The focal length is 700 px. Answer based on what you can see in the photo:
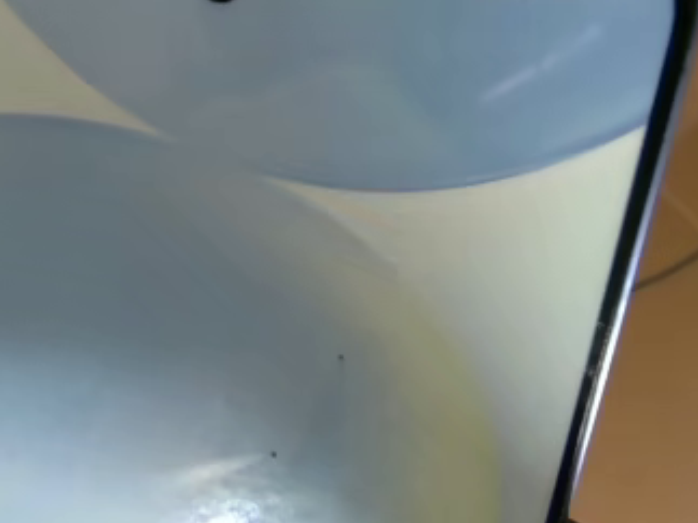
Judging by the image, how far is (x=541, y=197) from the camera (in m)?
0.07

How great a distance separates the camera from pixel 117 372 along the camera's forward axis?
0.07m

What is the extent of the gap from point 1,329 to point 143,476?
0.02m

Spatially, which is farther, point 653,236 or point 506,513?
point 653,236

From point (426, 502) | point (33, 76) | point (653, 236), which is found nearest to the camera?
point (33, 76)

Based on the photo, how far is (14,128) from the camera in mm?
61

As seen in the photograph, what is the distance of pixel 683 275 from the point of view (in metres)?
0.83

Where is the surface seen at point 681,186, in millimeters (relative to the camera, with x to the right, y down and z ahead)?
(367, -82, 839)

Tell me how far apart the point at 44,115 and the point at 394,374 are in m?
0.04

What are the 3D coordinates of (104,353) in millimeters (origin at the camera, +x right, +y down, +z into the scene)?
(-26, 10, 71)

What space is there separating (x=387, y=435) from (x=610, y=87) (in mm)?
41

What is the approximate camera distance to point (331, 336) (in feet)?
0.24

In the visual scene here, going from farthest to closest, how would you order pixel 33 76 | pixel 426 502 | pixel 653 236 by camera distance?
pixel 653 236, pixel 426 502, pixel 33 76

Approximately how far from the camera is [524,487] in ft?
0.27

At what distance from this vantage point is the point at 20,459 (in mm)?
76

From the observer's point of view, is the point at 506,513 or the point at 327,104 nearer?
the point at 327,104

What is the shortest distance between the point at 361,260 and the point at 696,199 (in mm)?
856

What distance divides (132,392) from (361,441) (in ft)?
0.09

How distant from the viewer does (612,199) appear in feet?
0.23

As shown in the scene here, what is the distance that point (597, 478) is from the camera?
0.86 meters

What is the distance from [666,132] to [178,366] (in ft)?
0.17

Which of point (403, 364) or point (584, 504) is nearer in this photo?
point (403, 364)

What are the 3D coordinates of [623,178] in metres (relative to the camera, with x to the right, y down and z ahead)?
(0.025, -0.007, 0.068)
